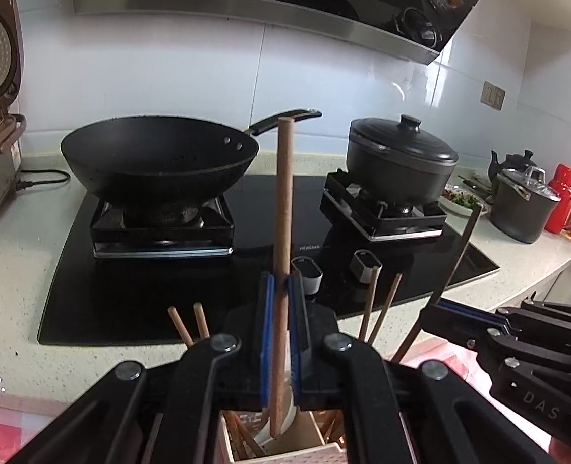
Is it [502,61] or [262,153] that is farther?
[502,61]

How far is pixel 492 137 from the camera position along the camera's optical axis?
1.110m

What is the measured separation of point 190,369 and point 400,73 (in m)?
0.976

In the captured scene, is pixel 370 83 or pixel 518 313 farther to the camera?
pixel 370 83

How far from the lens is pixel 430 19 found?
0.575 m

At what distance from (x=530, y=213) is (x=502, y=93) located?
0.696 metres

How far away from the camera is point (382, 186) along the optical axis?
55.4cm

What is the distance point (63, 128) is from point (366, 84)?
2.700 ft

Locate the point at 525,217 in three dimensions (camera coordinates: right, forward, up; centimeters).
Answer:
(65.6, 66.1, 2.5)

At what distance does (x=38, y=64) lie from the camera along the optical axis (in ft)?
1.531

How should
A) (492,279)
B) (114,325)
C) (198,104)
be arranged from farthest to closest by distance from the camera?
(198,104), (492,279), (114,325)

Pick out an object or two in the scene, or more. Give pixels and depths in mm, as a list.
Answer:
- lidded black pot (401, 162): 505 mm
- black wok (159, 162): 532 mm
- white perforated basket (283, 462): 204 mm

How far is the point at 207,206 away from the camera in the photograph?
17.73 inches

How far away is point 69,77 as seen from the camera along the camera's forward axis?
0.520m

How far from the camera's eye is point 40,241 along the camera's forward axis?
39.1 cm

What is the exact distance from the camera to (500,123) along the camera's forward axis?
3.566ft

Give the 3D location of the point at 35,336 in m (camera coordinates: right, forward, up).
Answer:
(-0.289, 0.261, -0.130)

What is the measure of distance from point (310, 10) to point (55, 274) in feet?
2.225
